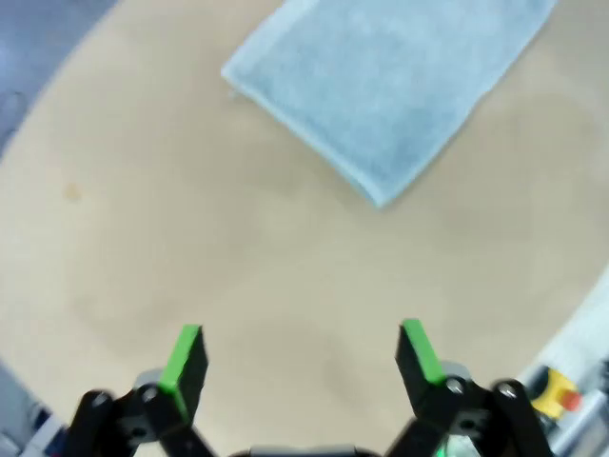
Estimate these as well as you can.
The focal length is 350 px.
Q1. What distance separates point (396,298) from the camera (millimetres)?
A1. About 310 mm

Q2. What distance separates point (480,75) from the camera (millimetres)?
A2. About 278 mm

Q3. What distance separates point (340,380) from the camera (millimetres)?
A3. About 320 mm

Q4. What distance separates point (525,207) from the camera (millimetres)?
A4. About 306 mm

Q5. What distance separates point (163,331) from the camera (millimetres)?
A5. About 298 mm

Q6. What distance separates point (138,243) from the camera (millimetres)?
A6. About 282 mm

